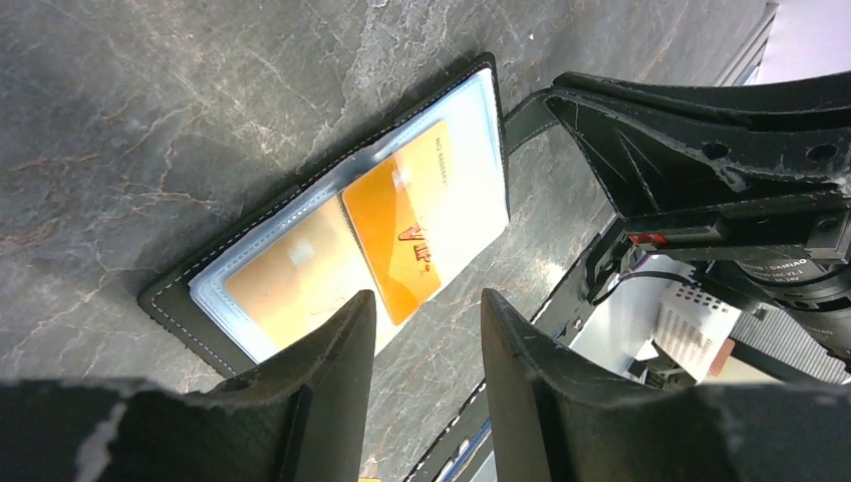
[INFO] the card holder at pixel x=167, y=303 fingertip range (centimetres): 8.0
